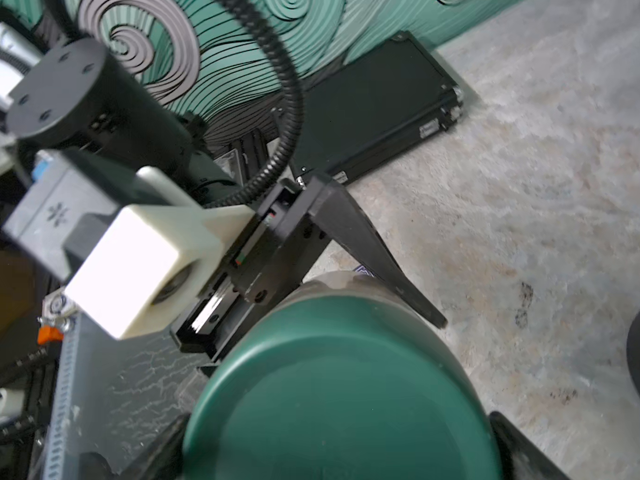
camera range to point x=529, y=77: 20.7 in
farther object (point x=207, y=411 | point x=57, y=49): Point x=57, y=49
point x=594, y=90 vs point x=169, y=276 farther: Point x=594, y=90
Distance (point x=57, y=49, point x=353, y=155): 16.1 in
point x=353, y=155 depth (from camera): 20.8 in
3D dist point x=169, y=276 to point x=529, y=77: 25.6 in
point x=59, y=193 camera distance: 3.5 in
